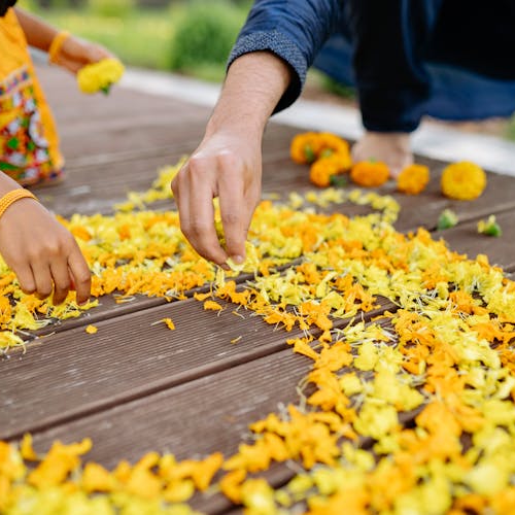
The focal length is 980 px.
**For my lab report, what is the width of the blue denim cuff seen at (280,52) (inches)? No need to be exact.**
I'd put it at 4 in.

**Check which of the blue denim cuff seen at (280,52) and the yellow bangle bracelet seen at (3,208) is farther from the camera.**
The blue denim cuff lies farther out.

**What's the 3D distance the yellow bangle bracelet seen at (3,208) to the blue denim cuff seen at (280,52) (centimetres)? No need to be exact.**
That's roughly 40 cm.

